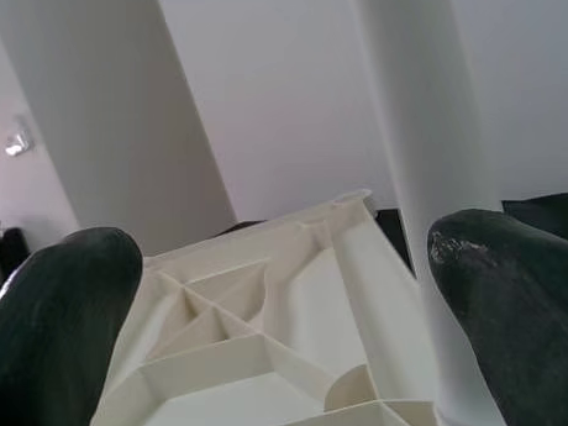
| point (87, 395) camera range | 0.074 m |
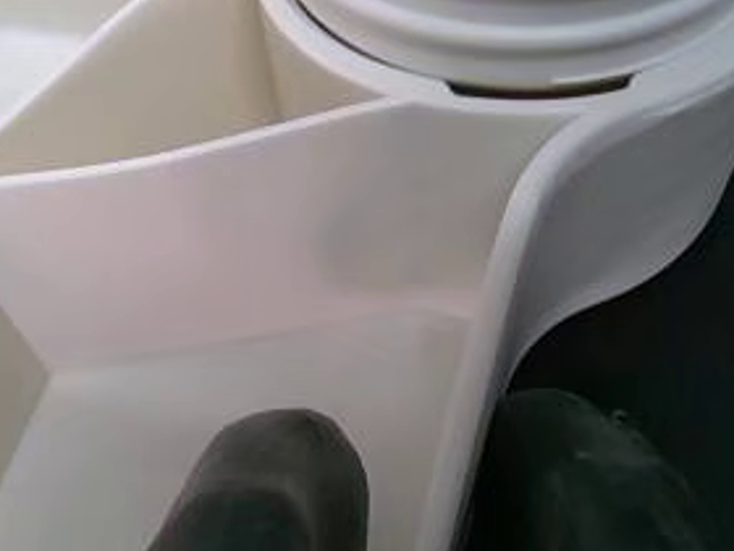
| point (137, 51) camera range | 0.147 m |
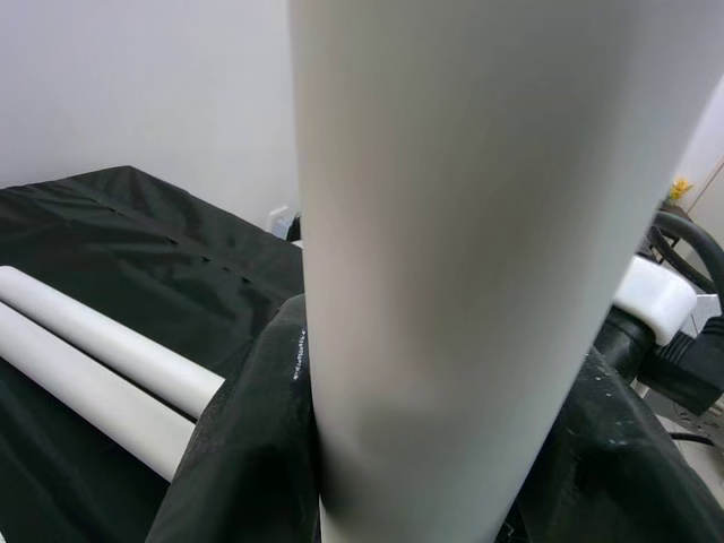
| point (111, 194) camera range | 0.591 m |
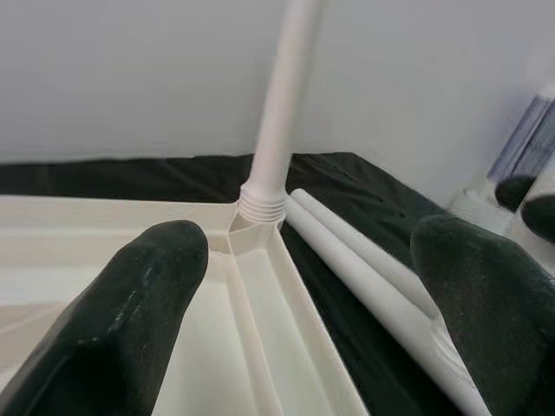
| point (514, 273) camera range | 0.067 m |
